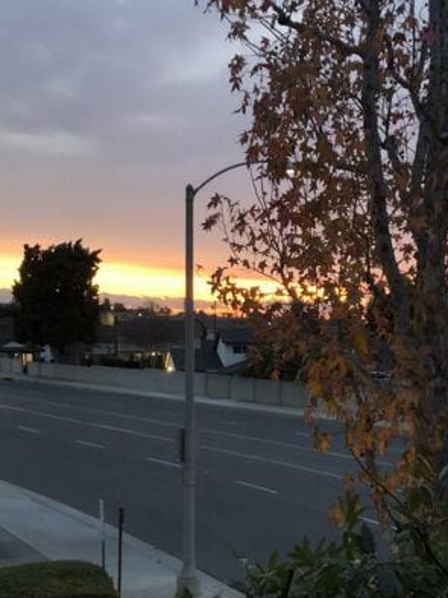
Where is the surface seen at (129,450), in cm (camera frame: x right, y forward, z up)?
(-343, 3215, -550)

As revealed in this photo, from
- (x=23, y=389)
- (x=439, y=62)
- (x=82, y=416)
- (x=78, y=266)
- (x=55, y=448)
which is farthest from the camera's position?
(x=78, y=266)

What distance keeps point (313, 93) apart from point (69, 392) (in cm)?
5578

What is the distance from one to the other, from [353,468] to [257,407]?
2242 centimetres

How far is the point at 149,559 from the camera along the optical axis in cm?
1727

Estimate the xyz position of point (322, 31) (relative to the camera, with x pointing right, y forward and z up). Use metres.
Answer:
(0.65, 5.92, 1.73)

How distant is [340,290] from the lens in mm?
5349

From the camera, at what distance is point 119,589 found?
1425 centimetres

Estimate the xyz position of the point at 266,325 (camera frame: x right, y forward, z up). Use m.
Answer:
(0.26, 5.45, -0.17)

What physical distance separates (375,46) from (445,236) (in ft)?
3.99

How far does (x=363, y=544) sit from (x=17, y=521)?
747 inches

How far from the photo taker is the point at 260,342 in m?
5.71

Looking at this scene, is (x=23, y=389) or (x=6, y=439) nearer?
(x=6, y=439)

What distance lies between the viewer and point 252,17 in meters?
6.19

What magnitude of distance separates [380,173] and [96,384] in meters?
62.6

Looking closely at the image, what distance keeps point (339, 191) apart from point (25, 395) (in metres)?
53.0

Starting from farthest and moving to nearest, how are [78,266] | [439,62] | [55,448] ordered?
[78,266] → [55,448] → [439,62]

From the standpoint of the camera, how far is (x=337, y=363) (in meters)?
4.97

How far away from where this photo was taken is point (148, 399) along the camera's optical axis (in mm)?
54098

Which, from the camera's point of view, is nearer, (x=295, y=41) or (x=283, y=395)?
(x=295, y=41)

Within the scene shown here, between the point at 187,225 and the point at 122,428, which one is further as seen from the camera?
the point at 122,428

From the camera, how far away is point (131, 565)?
16.8 meters

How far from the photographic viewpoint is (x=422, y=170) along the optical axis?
5345mm
